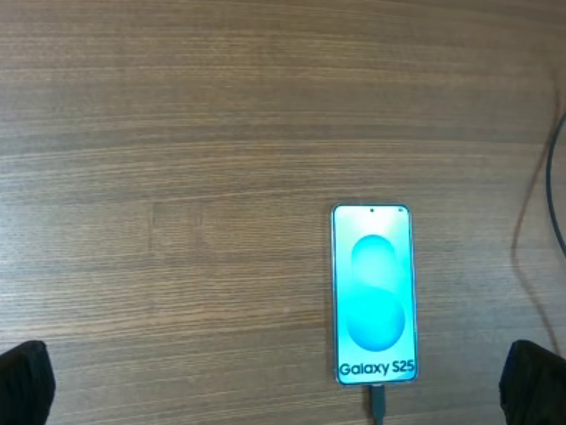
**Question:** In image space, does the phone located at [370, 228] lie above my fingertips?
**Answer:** Yes.

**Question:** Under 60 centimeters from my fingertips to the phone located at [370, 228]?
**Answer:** Yes.

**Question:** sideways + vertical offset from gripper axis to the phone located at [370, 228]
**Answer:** Right: 7.6 centimeters and down: 12.0 centimeters.

